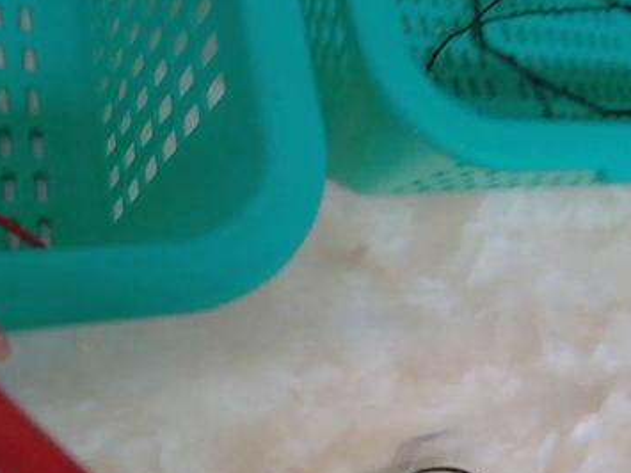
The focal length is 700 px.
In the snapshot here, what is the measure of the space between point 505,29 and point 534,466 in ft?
0.647

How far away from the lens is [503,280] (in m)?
0.280

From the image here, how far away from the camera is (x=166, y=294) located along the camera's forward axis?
0.124m

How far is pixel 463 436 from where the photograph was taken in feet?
0.814

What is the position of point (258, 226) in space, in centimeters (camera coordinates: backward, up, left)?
(-13.4, 0.2, 1.0)

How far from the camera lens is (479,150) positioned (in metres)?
0.160

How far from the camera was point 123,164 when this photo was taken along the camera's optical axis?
0.210m

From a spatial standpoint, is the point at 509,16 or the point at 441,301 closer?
the point at 441,301

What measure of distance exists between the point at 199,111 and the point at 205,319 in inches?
3.41

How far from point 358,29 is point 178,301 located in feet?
0.251

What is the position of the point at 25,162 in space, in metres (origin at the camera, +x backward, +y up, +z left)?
(-0.226, 0.022, 0.089)

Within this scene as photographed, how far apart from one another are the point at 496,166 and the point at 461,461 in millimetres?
128

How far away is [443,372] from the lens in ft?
0.837

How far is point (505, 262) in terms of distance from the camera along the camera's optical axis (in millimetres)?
284

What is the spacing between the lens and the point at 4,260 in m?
0.116

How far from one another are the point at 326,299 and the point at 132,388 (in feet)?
0.238

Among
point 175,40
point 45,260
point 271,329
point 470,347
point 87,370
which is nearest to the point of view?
point 45,260

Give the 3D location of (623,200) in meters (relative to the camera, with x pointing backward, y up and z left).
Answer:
(-0.321, 0.017, -0.145)

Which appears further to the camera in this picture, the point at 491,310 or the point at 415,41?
the point at 415,41

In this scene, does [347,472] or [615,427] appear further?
[615,427]

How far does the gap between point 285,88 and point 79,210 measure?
10.4cm

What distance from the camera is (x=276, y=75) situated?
14.7 cm

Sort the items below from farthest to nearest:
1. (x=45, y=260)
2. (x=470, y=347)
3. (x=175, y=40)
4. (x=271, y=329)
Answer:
(x=470, y=347), (x=271, y=329), (x=175, y=40), (x=45, y=260)
